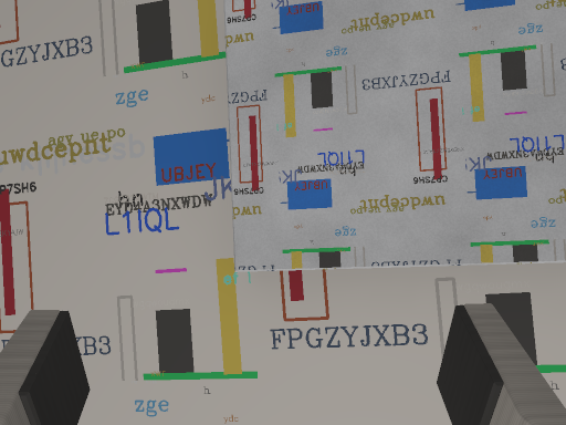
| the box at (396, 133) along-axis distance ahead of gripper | 118 mm |
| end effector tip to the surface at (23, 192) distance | 217 mm |
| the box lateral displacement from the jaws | Right 56 mm |
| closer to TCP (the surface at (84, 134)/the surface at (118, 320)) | The surface at (118, 320) |
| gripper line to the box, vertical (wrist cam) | Up 2 mm |
